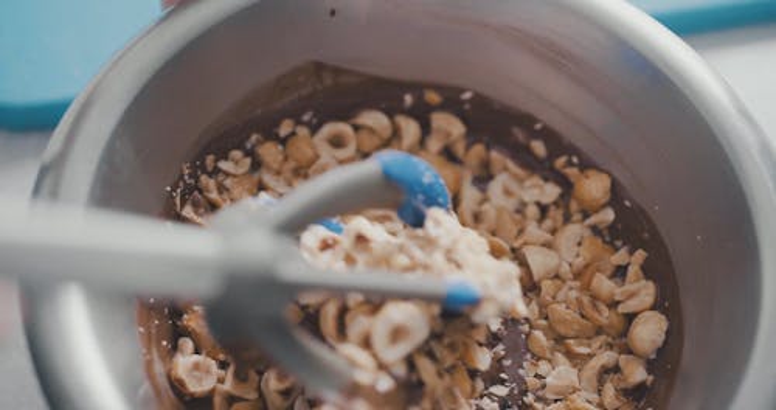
(1) Tell me if the chopped nut near (398,331) is wider than 3.3 cm.
Solution: no
(2) In this picture, how far from the camera is the chopped nut near (398,331) (cm)? Round it.
Solution: 34 cm
